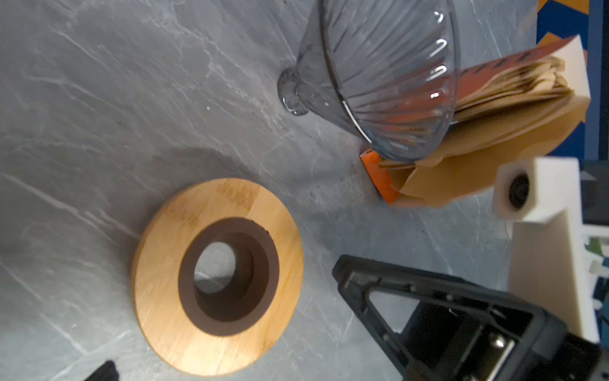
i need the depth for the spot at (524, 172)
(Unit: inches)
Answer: 7.0 inches
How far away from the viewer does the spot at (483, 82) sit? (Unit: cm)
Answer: 23.1 centimetres
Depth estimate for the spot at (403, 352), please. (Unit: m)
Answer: 0.148 metres
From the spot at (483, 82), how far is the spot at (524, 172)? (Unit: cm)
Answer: 8.1 centimetres
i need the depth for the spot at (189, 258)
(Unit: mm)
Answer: 139 millimetres
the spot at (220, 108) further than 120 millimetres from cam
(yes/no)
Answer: yes
